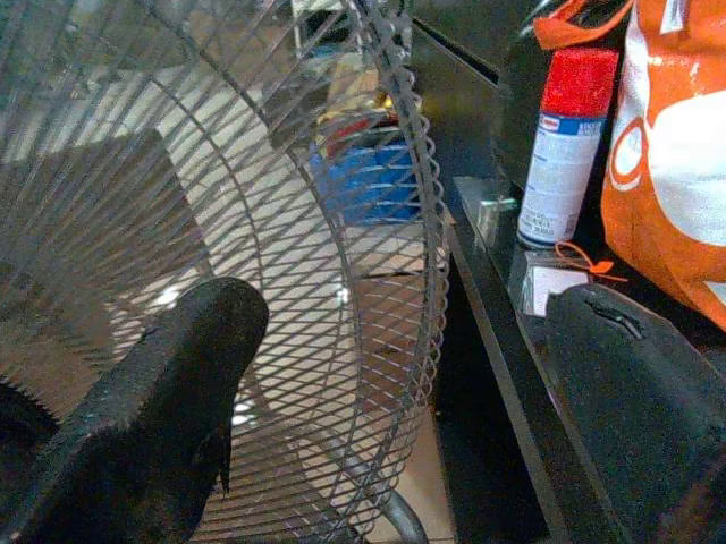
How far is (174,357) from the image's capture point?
2.61 inches

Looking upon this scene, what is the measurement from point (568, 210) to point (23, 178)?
17.18 inches

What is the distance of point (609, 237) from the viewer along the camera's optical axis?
38.4cm

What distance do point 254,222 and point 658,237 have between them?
0.307 meters

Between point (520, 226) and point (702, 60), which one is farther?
point (520, 226)

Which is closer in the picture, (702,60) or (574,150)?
(702,60)

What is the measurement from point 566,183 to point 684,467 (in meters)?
0.422

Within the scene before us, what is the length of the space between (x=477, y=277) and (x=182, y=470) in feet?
1.585

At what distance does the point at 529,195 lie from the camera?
1.537 feet

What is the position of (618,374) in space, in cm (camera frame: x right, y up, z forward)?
(4.2, -1.7, 7.6)

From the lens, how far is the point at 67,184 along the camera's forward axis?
0.456ft

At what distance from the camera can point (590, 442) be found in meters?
0.082

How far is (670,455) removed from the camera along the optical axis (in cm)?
6.4

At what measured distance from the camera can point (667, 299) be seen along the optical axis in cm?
37.4

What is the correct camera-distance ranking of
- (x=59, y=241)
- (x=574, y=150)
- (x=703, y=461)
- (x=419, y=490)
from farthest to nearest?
(x=419, y=490), (x=574, y=150), (x=59, y=241), (x=703, y=461)

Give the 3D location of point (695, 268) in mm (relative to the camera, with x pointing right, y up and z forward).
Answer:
(238, 1, 331)

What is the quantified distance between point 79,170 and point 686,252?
1.216 feet

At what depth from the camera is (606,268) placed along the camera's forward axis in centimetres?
41.1

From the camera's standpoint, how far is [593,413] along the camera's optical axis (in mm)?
82

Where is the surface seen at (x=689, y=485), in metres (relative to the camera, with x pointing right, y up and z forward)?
(0.043, -0.029, 0.061)

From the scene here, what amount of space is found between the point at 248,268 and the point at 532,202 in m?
0.355

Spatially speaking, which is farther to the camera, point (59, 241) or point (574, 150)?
point (574, 150)

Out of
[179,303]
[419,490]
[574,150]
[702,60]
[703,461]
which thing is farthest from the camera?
[419,490]
